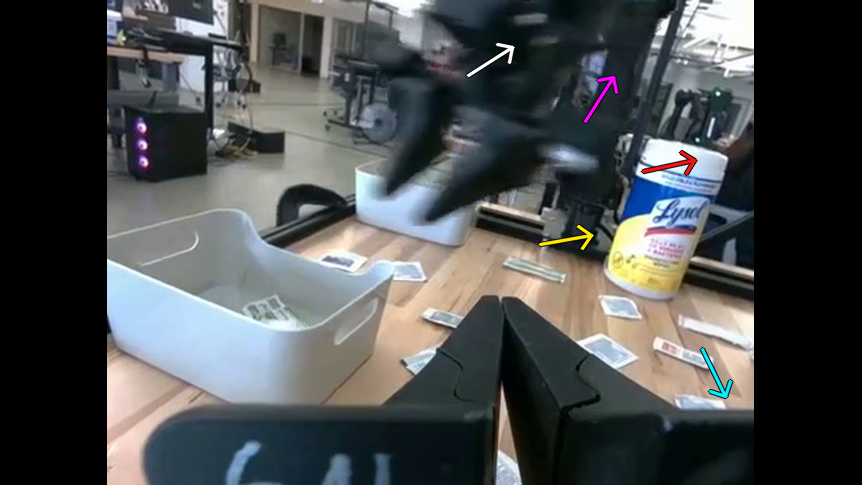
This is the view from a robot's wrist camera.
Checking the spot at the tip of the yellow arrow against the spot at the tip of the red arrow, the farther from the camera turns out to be the spot at the tip of the yellow arrow.
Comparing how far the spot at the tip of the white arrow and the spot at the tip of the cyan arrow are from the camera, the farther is the spot at the tip of the cyan arrow.
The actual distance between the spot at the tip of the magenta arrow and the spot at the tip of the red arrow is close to 15.2cm.
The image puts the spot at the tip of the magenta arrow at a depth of 56.5cm.
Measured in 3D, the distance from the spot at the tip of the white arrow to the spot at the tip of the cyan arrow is 39.6cm.
